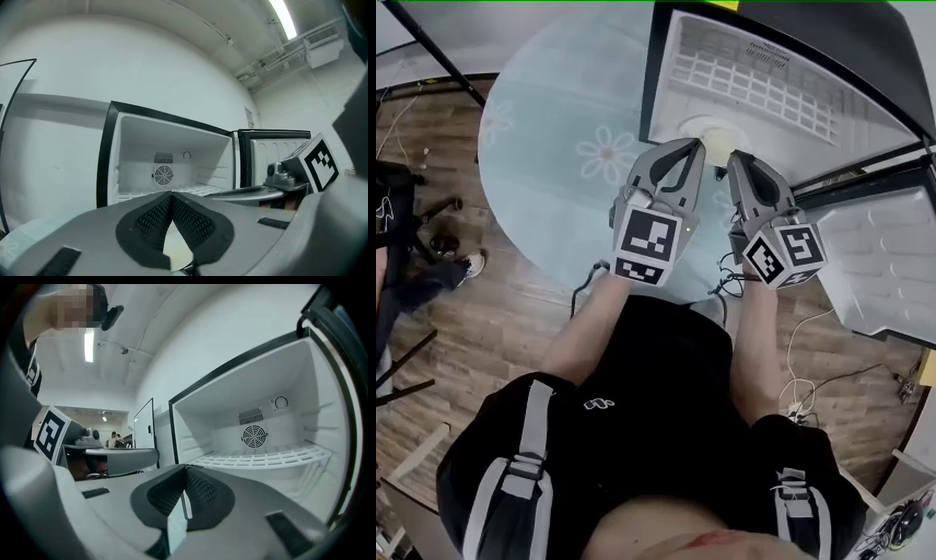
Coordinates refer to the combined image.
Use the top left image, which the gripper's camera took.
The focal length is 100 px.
the round fan at x=162, y=175 physical width: 3.2 in
camera range to the round fan at x=162, y=175: 15.5 in
